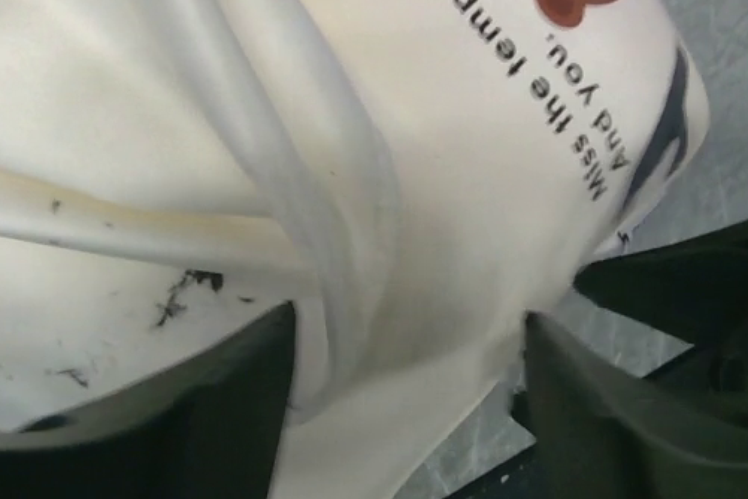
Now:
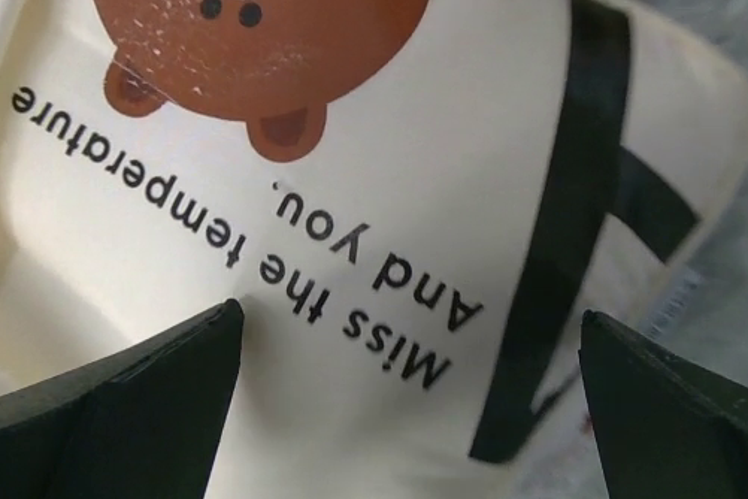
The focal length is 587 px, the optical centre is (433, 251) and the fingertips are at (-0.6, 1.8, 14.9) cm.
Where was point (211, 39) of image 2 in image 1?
out of view
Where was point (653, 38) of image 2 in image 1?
[693, 70]
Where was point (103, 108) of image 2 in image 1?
out of view
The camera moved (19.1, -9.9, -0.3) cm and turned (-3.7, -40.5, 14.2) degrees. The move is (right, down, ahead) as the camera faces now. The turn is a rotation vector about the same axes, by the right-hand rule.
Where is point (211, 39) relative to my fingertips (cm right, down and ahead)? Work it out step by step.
In image 1: out of view, so can't triangulate
Depth by eye ≈ 15.2 cm
Right of the camera = (x - centre x) · depth / focal length = (211 - 433) · 15.2 / 587 = -5.7 cm
Down from the camera = (y - centre y) · depth / focal length = (39 - 251) · 15.2 / 587 = -5.5 cm
Offset = (right, down, depth) - fingertips = (-5.7, -5.5, 15.2) - (-0.6, 1.8, 14.9) = (-5.1, -7.3, 0.3) cm
If I closed now, would that point be between the fingertips? no
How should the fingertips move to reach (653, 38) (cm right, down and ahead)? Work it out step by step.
In image 1: (693, 70)
Lens distortion: small
Without the rotation = (693, 70) rotated by (3.7, 40.5, -14.2) degrees = (1513, -399)
Disparity in x = 1513 - 653 = 860 px
Pixels from centre = 1513 - 433 = 1080 px
Depth = (focal length · move right - pixels from centre · move ahead) / disparity = (587 · 19.1 - 1080 · (-0.3)) / 860 = (11211.7 - (-324)) / 860 = 11535.7 / 860 = 13.4 cm
Right of the camera = (x - centre x) · depth / focal length = (653 - 433) · 13.4 / 587 = 5.0 cm
Down from the camera = (y - centre y) · depth / focal length = (38 - 251) · 13.4 / 587 = -4.9 cm
Offset = (right, down, depth) - fingertips = (5.0, -4.9, 13.4) - (-0.6, 1.8, 14.9) = (5.6, -6.7, -1.5) cm
If I closed now, would that point be between the fingertips? no
